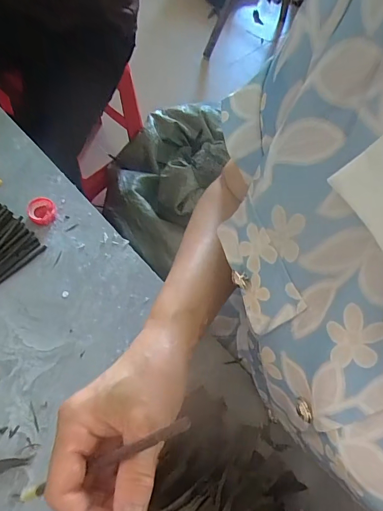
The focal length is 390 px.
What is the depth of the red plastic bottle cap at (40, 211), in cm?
48.6
